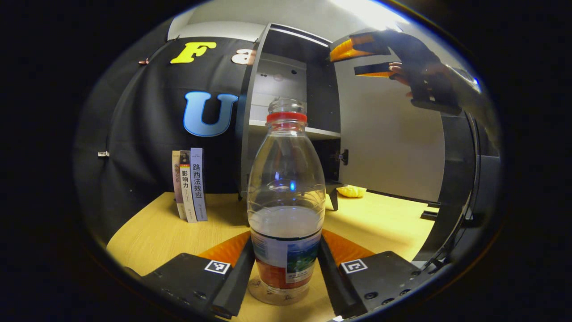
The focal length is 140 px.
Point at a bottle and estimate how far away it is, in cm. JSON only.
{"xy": [286, 201], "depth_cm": 9.1}
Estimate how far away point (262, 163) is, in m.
0.100
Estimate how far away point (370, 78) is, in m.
0.335
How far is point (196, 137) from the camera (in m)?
0.639
